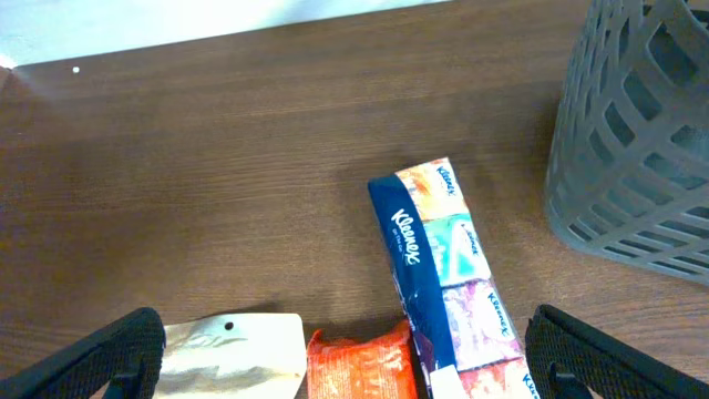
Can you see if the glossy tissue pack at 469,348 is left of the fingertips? No.
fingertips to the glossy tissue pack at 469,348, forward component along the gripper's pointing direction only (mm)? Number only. 102
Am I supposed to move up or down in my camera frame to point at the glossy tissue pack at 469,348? down
